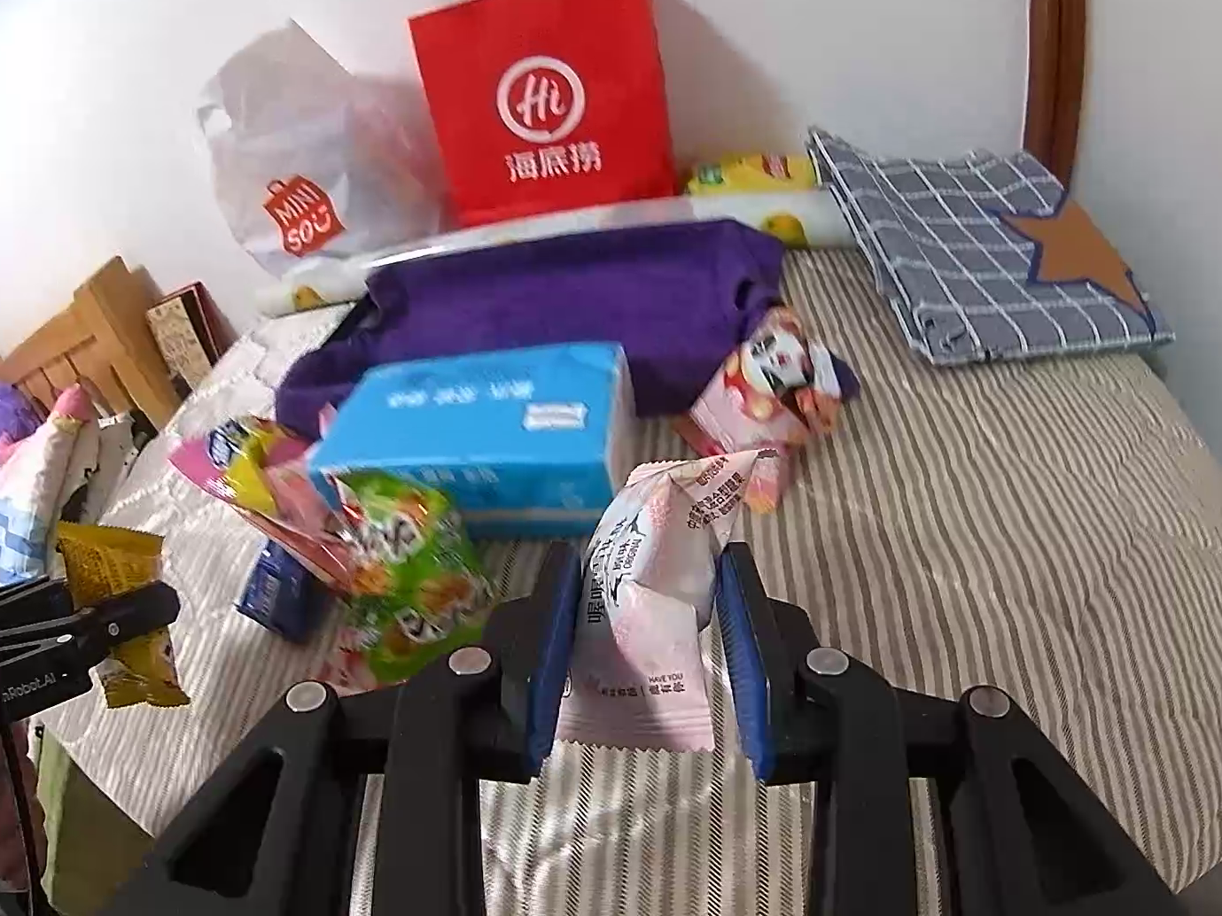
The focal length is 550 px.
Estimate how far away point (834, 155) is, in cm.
42.0
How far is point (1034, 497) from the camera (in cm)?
23.0
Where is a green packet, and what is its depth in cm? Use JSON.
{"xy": [423, 599], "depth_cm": 16.9}
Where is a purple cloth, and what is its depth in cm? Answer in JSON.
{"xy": [679, 295], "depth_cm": 40.7}
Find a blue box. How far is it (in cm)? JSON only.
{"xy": [526, 435], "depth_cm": 22.5}
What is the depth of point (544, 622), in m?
0.09
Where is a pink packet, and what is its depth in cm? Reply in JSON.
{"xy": [649, 575], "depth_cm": 10.2}
